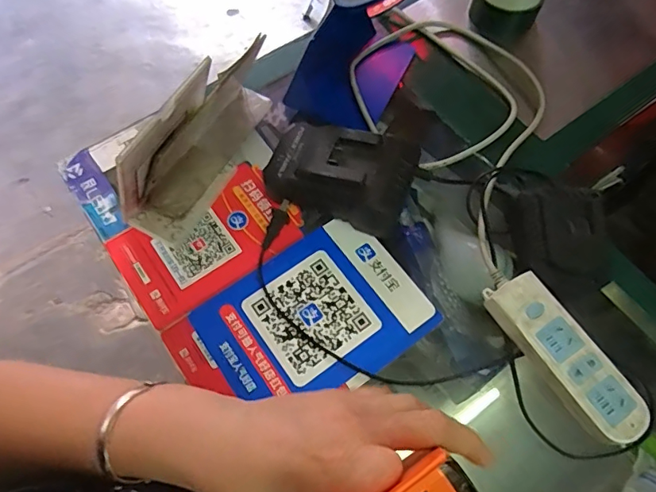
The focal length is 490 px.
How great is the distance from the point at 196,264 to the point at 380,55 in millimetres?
352

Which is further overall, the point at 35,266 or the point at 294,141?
the point at 35,266

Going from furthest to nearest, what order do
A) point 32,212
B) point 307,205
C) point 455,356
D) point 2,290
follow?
point 32,212
point 2,290
point 455,356
point 307,205

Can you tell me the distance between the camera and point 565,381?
0.433 meters

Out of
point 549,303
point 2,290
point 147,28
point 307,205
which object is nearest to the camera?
point 549,303

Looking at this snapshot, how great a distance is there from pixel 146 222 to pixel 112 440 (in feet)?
0.961

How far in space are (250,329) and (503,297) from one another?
247 mm

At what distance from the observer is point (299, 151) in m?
0.521

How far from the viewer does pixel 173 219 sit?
0.506 metres

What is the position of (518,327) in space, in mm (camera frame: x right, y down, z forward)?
(177, 76, 451)

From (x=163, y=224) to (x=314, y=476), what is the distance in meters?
0.353

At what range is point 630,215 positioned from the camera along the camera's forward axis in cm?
143.1

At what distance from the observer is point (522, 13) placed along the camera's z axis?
2.065 ft

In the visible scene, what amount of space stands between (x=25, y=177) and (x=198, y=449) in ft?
5.631

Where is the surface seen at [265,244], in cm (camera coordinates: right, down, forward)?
(-6.5, -0.1, 50.3)

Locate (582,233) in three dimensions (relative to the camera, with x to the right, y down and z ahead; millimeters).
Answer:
(246, -12, 470)

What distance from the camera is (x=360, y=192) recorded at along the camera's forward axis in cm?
48.8

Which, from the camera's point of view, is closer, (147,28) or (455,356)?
(455,356)

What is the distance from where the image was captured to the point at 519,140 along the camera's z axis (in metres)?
0.577

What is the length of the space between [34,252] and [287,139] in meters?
1.282

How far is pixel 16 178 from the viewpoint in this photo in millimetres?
1639

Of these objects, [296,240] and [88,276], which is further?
[88,276]

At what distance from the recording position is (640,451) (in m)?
0.654
